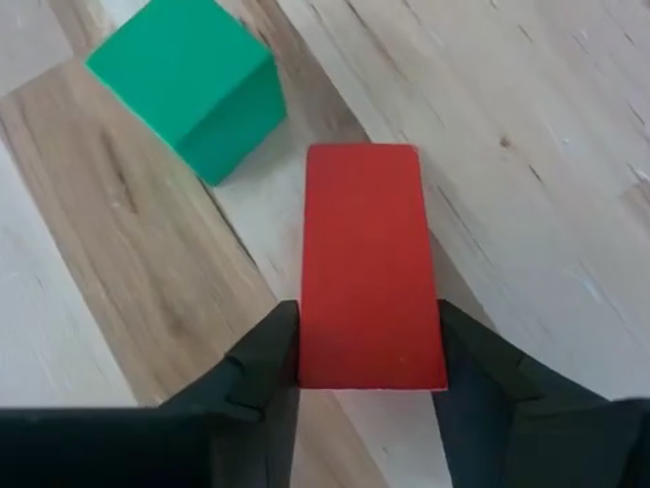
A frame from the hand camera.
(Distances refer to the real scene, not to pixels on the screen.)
Question: Please determine how far apart the spot at [642, 339] and the spot at [308, 122] are. No need to be exact.
Answer: 104 mm

Question: Let me know whether the spot at [308, 122] is farther from the camera than 90 mm.
Answer: Yes.

Question: Which sits further from the lens, the spot at [275, 335] or the spot at [442, 48]?
Answer: The spot at [442, 48] is the more distant one.

Question: The spot at [393, 46] is how far from the camera? No need to be exact.
Answer: Roughly 125 mm.

Question: Checking: how far is the spot at [107, 193] from the spot at [149, 168]? No need to be exact.
Answer: My estimate is 13 mm.

